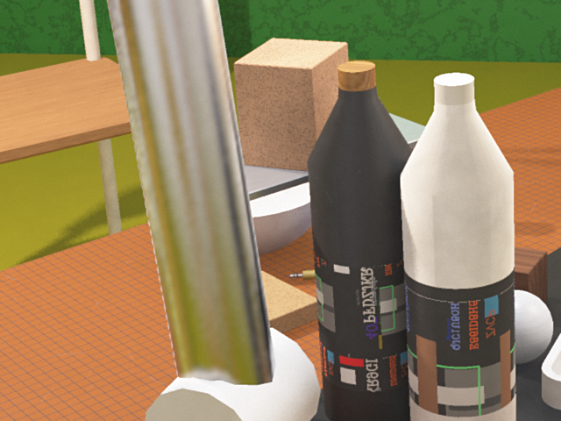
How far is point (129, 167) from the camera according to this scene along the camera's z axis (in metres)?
3.66

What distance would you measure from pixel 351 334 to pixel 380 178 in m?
0.14

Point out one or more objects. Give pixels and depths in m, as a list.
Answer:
- box [286, 99]: 1.215 m

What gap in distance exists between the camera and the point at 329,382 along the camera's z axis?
48.84 inches

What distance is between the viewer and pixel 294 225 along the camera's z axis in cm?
154.2

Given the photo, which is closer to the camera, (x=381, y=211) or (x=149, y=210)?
(x=149, y=210)

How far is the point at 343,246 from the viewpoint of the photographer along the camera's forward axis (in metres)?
1.17

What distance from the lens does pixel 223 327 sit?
1034 mm

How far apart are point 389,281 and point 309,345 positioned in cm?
22.6

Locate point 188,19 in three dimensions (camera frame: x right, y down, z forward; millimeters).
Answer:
(-61, -126, 961)

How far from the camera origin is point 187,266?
1019mm

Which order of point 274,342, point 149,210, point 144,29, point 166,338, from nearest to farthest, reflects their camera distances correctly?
1. point 144,29
2. point 149,210
3. point 274,342
4. point 166,338

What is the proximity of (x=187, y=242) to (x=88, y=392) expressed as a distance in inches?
14.61

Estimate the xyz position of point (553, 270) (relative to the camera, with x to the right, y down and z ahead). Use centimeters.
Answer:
(28.2, 6.2, 150.1)

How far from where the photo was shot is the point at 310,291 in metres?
1.50

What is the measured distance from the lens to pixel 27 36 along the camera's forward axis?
4.68 m

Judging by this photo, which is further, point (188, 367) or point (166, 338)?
point (166, 338)

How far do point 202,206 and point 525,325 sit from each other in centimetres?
40.8
